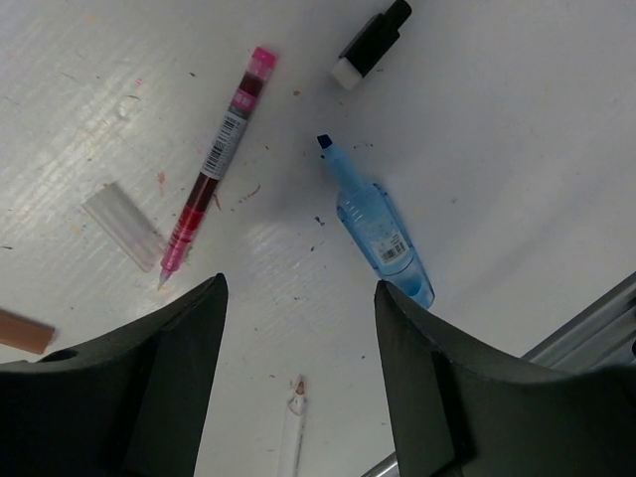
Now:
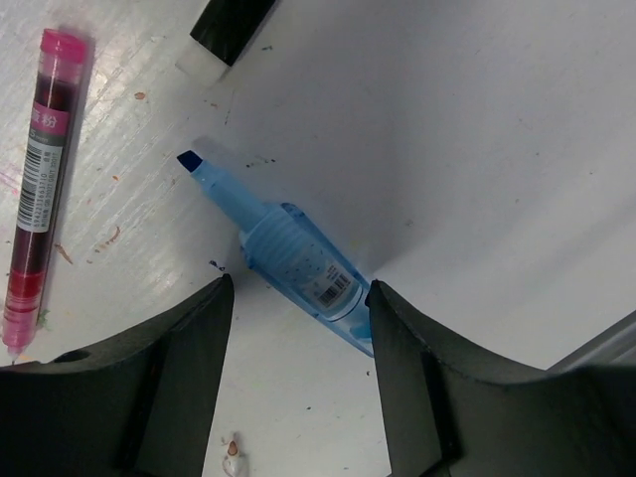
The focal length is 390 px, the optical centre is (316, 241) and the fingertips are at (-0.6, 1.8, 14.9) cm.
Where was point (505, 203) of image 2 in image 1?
[518, 189]
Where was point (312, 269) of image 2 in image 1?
[382, 233]
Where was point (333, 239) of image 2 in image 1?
[403, 209]
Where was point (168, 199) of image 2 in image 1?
[297, 166]
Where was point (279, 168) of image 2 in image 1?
[375, 152]
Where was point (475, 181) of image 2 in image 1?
[499, 172]
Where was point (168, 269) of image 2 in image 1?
[285, 220]
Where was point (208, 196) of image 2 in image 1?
[330, 167]
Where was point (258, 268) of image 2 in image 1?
[347, 224]
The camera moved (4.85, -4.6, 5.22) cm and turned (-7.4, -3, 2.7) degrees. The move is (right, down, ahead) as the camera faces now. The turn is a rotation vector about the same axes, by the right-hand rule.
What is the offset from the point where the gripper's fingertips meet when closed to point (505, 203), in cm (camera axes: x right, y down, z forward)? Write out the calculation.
Same point in image 1: (518, 189)
Lens distortion: small
Without the rotation = (518, 189) rotated by (7.4, 3, -2.7) degrees = (547, 124)
Parallax in y = 124 - 203 = -79 px
Pixels from centre = 124 - 241 = -117 px
Depth = (focal length * move down - pixels from centre * move ahead) / parallax = (390 * (-4.6) - (-117) * 5.22) / (-79) = (-1794 - (-610.74)) / (-79) = -1183.26 / (-79) = 15.0 cm
Right of the camera = (x - centre x) * depth / focal length = (505 - 316) * 15.0 / 390 = 7.3 cm
Down from the camera = (y - centre y) * depth / focal length = (203 - 241) * 15.0 / 390 = -1.5 cm
Offset = (right, down, depth) - fingertips = (7.3, -1.5, 15.0) - (-0.6, 1.8, 14.9) = (7.9, -3.3, 0.1) cm
Is that point where the fingertips would close? no
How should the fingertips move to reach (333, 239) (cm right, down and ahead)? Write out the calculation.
Same point in image 1: (403, 209)
Lens distortion: small
Without the rotation = (403, 209) rotated by (7.4, 3, -2.7) degrees = (424, 152)
Parallax in x = 424 - 333 = 91 px
Pixels from centre = 424 - 316 = 108 px
Depth = (focal length * move right - pixels from centre * move ahead) / parallax = (390 * 4.85 - 108 * 5.22) / 91 = (1891.5 - 563.76) / 91 = 1327.74 / 91 = 14.6 cm
Right of the camera = (x - centre x) * depth / focal length = (333 - 316) * 14.6 / 390 = 0.6 cm
Down from the camera = (y - centre y) * depth / focal length = (239 - 241) * 14.6 / 390 = -0.1 cm
Offset = (right, down, depth) - fingertips = (0.6, -0.1, 14.6) - (-0.6, 1.8, 14.9) = (1.2, -1.9, -0.3) cm
Is that point where the fingertips would close? maybe
